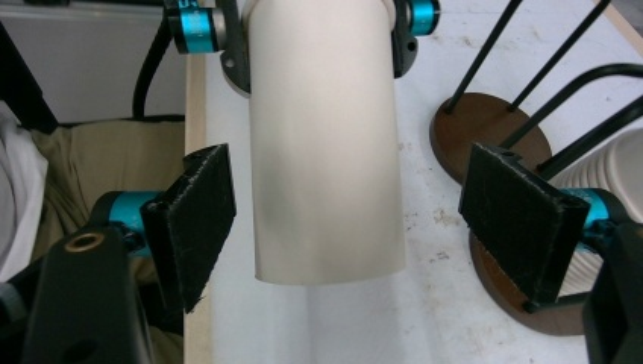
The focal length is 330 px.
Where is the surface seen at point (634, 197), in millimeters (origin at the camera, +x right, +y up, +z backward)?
(142, -7, -148)

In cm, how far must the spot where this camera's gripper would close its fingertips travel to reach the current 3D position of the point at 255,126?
4.3

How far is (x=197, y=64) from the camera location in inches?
11.83

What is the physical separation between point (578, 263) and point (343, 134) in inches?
6.54

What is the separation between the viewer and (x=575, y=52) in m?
0.381

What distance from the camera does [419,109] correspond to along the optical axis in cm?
30.5

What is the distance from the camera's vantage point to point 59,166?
32.0 cm

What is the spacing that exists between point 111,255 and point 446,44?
0.383 m

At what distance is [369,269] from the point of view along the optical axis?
0.355 feet

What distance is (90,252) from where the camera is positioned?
62 mm

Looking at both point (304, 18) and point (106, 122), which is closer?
point (304, 18)

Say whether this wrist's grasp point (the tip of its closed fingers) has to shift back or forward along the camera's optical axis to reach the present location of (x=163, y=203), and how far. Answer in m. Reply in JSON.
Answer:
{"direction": "back", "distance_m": 0.041}

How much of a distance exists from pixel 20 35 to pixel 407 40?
1342 millimetres

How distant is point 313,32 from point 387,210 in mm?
64

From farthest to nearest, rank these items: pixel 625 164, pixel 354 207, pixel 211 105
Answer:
pixel 211 105, pixel 625 164, pixel 354 207

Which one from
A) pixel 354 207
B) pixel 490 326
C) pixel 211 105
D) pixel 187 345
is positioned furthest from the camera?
pixel 211 105

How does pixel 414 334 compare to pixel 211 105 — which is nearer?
pixel 414 334

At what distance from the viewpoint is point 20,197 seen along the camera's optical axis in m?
0.278

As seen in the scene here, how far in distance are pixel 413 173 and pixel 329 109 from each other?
18.0 cm

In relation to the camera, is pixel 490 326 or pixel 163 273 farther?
pixel 490 326

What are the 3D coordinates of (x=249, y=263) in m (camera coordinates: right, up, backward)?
(-0.047, -0.054, -0.220)

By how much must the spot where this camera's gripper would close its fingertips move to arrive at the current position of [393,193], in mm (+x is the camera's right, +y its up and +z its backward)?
(16, 4, -3)

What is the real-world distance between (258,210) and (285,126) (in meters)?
0.032

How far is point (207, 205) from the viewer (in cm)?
8.5

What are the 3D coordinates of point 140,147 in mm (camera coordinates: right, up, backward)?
(-192, 37, -350)

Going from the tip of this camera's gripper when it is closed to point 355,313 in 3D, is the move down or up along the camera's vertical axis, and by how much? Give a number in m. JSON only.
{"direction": "down", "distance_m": 0.076}

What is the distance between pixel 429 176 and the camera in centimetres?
27.1
